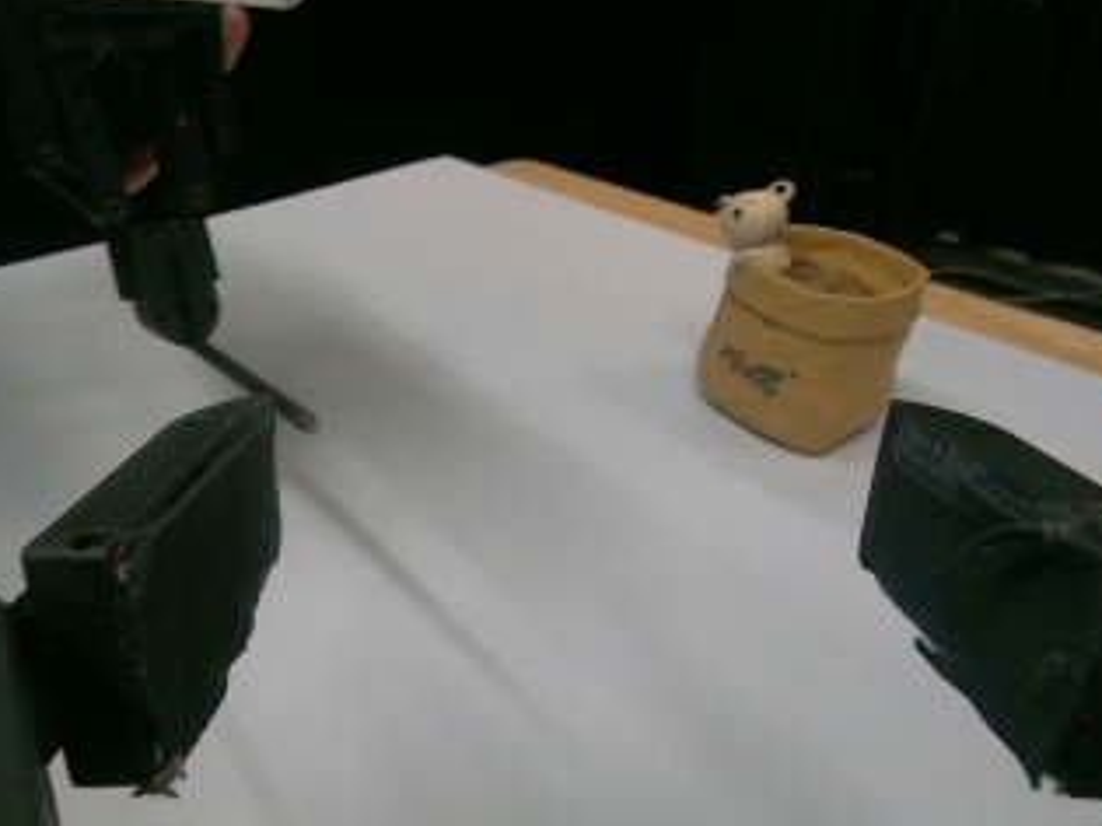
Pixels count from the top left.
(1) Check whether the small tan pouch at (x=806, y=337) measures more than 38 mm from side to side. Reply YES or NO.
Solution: YES
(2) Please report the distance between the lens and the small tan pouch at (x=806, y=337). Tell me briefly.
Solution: In this image, the depth of the small tan pouch at (x=806, y=337) is roughly 305 mm.
